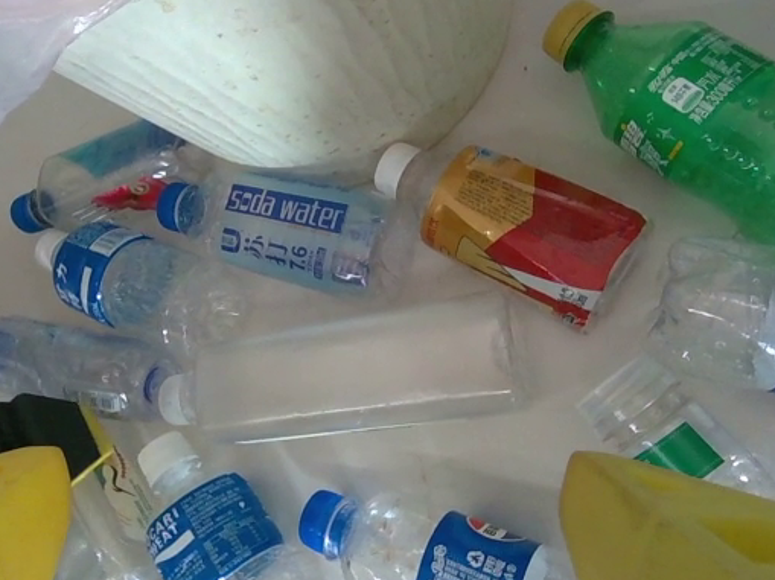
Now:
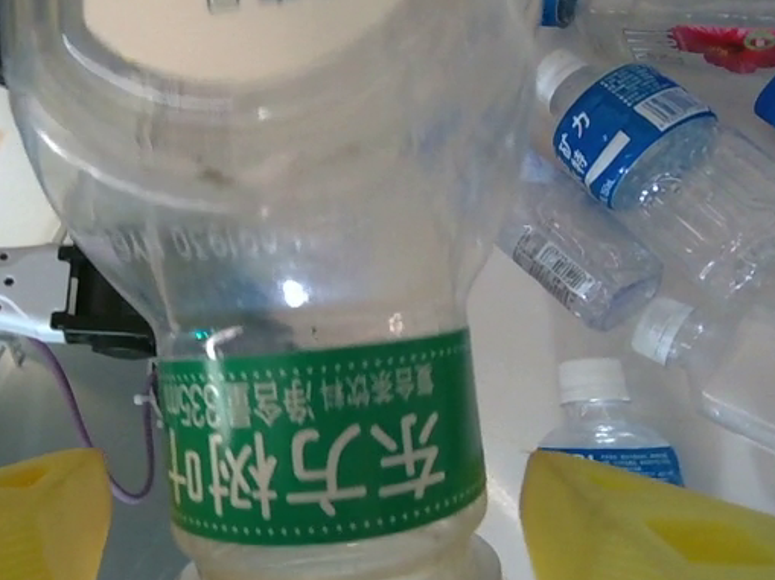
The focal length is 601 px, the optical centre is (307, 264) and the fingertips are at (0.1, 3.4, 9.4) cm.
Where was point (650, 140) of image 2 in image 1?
[104, 265]
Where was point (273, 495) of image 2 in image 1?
out of view
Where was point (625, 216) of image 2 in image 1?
[125, 330]
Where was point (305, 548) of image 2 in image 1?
out of view
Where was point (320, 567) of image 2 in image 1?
out of view
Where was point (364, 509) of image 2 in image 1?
out of view
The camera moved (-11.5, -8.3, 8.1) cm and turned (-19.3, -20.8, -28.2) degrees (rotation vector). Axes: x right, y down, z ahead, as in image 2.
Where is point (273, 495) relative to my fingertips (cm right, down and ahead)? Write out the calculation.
In image 1: out of view, so can't triangulate
Estimated depth ≈ 7.7 cm
Right of the camera = (x - centre x) * depth / focal length = (273 - 307) * 7.7 / 601 = -0.4 cm
Down from the camera = (y - centre y) * depth / focal length = (495 - 264) * 7.7 / 601 = 3.0 cm
Offset = (right, down, depth) - fingertips = (-0.4, 3.0, 7.7) - (0.1, 3.4, 9.4) = (-0.5, -0.4, -1.7) cm
Between the fingers? maybe
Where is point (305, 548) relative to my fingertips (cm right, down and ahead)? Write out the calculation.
In image 1: out of view, so can't triangulate
Estimated depth ≈ 7.7 cm
Right of the camera = (x - centre x) * depth / focal length = (305 - 307) * 7.7 / 601 = 0.0 cm
Down from the camera = (y - centre y) * depth / focal length = (548 - 264) * 7.7 / 601 = 3.6 cm
Offset = (right, down, depth) - fingertips = (0.0, 3.6, 7.7) - (0.1, 3.4, 9.4) = (-0.1, 0.2, -1.7) cm
Between the fingers? yes
